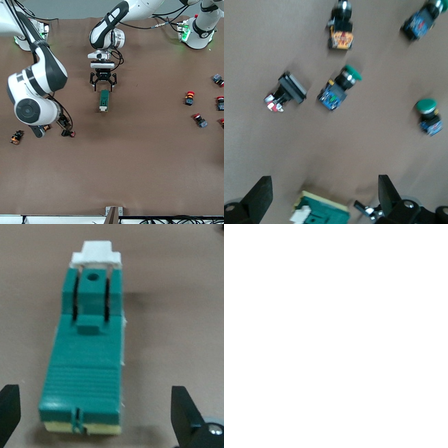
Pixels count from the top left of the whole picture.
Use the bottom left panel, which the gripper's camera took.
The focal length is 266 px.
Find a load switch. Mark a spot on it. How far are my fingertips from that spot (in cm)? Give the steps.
Where the fingertips would meet: pixel (95, 401), depth ≈ 16.4 cm
Load switch: pixel (90, 353), depth ≈ 16.2 cm
Ahead = object depth - fingertip depth = 16.2 - 16.4 = -0.2 cm
Right of the fingertips ≈ -0.3 cm
Down from the fingertips ≈ -3.0 cm
Straight-line distance = √(ahead² + right² + down²) = √((-0.2)² + (-0.3)² + (-3.0)²) = 3.0 cm
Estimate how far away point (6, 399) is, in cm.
13.3
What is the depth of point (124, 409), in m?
0.17
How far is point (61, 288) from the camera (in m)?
0.25
